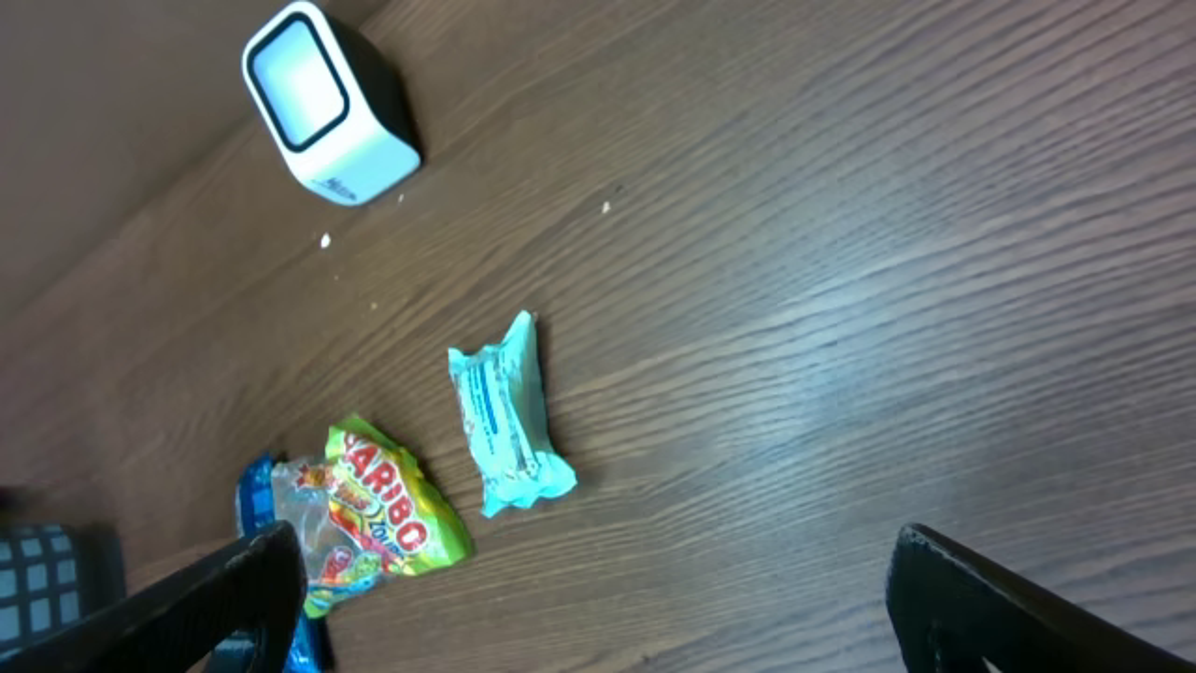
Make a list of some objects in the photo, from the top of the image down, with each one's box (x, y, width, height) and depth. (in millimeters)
light blue candy wrapper: [448, 312, 129, 206], 379 mm
blue snack wrapper: [235, 456, 92, 217], 498 mm

